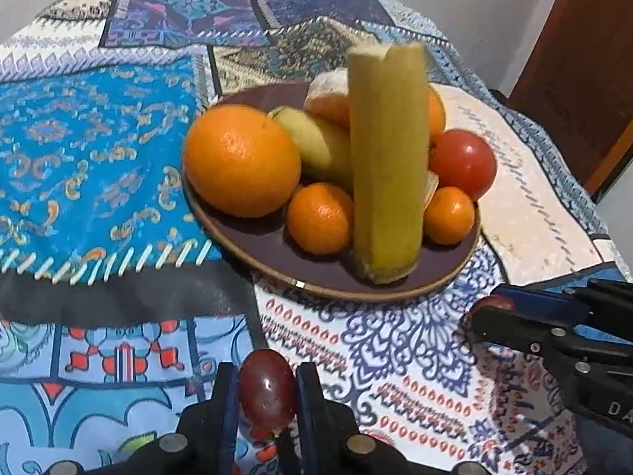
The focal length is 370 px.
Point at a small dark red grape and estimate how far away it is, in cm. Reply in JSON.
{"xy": [267, 388], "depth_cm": 11.9}
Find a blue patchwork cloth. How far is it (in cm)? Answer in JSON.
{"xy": [44, 184], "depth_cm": 18.8}
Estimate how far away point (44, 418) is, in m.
0.123
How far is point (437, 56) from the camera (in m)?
0.422
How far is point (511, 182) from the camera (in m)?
0.271
